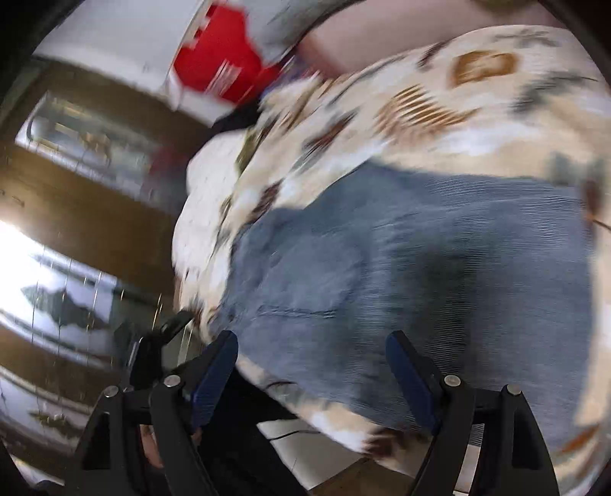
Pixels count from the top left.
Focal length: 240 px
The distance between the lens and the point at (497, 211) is 13.1 centimeters.
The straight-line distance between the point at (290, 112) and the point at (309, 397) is 56.7 centimeters.
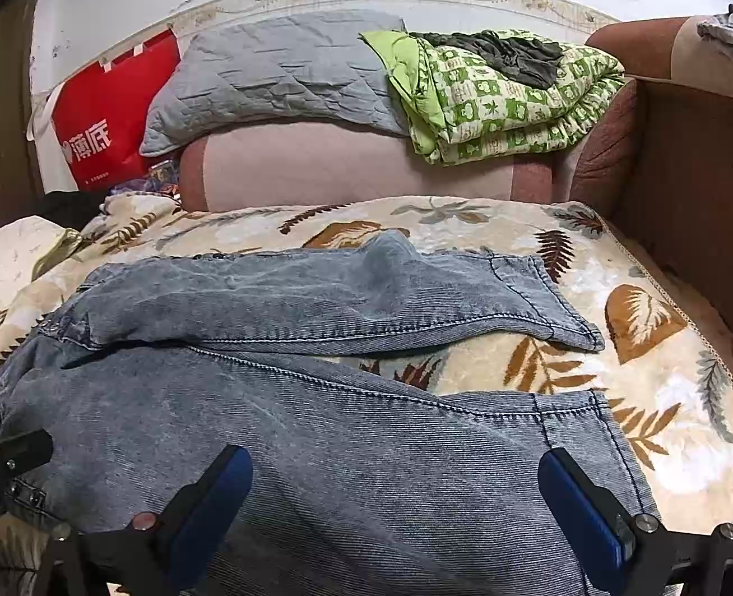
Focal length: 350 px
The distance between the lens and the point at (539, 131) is 50.0 centimeters.
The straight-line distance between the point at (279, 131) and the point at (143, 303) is 46.3 centimeters.
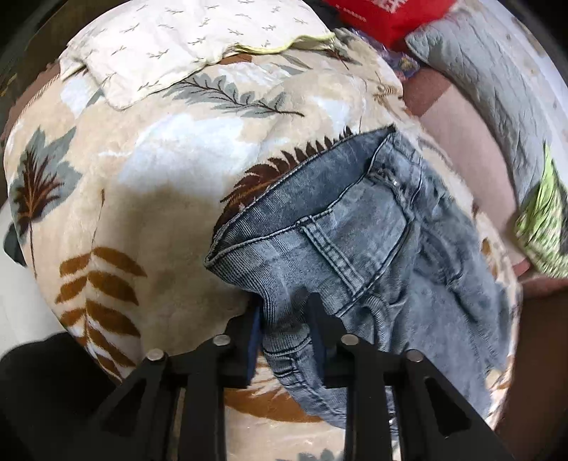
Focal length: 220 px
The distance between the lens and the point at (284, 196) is 13.9 centimeters.
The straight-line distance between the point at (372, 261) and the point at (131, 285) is 14.5 centimeters.
